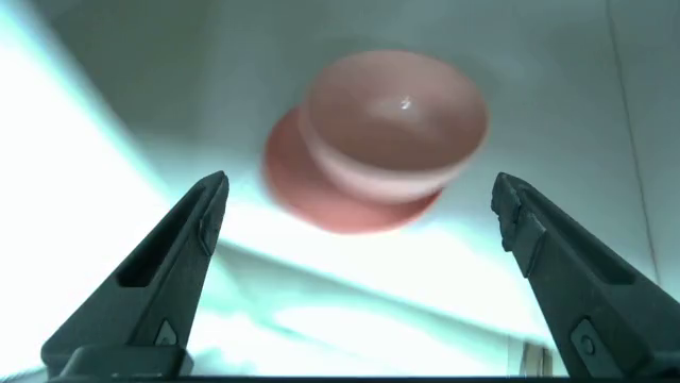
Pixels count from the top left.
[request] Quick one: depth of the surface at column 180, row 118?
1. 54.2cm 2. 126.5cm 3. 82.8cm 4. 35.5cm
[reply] 4
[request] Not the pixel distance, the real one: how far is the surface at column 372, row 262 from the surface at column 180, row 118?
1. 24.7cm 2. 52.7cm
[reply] 1
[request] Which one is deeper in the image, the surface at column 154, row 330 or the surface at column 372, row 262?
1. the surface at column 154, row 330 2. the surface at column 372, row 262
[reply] 2
